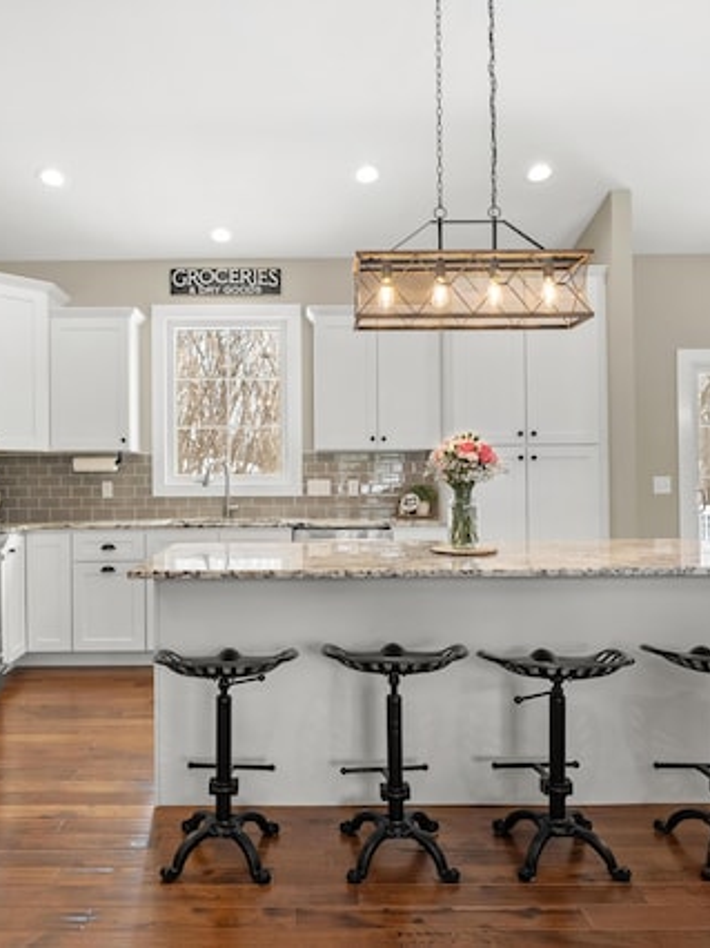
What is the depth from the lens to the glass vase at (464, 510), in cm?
329.9
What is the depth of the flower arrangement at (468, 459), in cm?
323.2
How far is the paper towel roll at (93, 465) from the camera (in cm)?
566.8
